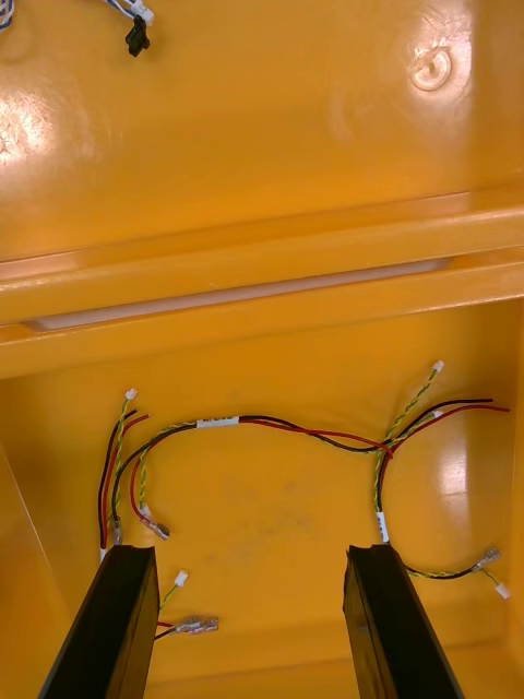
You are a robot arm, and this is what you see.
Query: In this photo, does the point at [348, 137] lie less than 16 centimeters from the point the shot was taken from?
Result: no
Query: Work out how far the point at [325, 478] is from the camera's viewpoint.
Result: 25.8 centimeters
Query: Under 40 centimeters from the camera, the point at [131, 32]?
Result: yes
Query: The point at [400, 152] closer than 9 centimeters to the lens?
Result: no
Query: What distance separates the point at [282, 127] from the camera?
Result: 19.8 centimeters
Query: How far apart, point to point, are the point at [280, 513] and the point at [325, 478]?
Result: 3.7 centimeters
